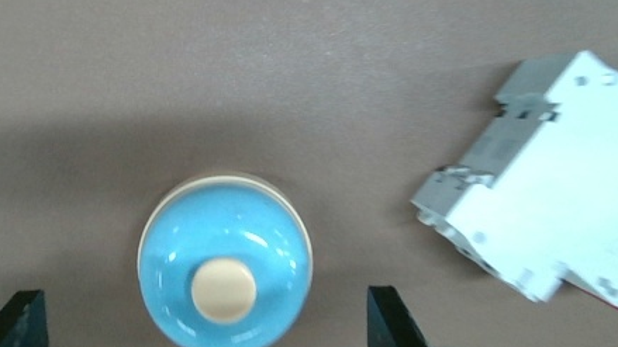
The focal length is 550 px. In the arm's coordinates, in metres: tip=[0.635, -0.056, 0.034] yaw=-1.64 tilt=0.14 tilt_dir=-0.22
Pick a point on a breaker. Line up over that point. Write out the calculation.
Breaker: pixel (562, 180)
Where the gripper would land: (206, 296)
Error right in the picture ≈ 0.115 m
Error up in the picture ≈ 0.033 m
Picture right, in the arm's axes = (cos(yaw), sin(yaw)) = (cos(-1.64), sin(-1.64)) = (-0.069, -0.998)
Picture up, in the arm's axes = (-sin(yaw), cos(yaw)) = (0.998, -0.069)
Move = error right × picture right + error up × picture up = 0.115 × (-0.069, -0.998) + 0.033 × (0.998, -0.069) = (0.025, -0.117) m
Goal = tip + move = (0.635, -0.056) + (0.025, -0.117) = (0.660, -0.173) m
Length of the move = √(0.025² + (-0.117)²) = 0.120 m
Lined up before the move (within 0.02 m)? 0.120 ≥ 0.02, so no
